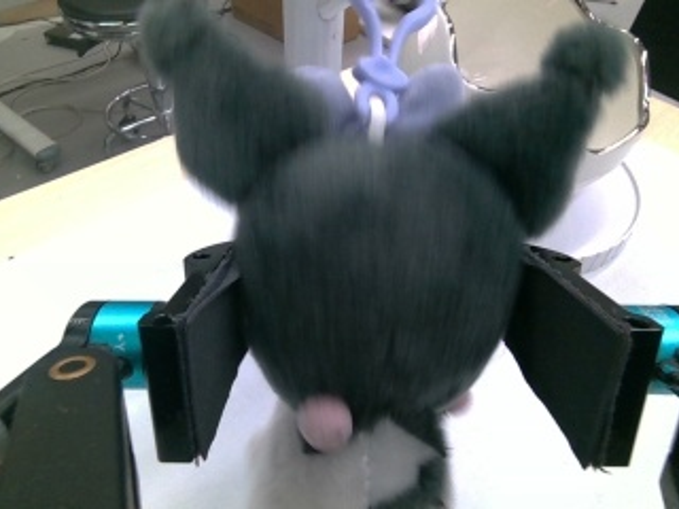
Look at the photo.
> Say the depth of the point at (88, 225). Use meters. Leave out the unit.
0.258
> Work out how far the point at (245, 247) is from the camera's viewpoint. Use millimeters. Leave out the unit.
91
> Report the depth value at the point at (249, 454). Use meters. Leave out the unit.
0.180
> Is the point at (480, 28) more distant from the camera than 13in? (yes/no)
no
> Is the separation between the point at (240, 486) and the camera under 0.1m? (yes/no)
no
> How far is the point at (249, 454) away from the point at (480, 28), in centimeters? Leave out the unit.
25.1
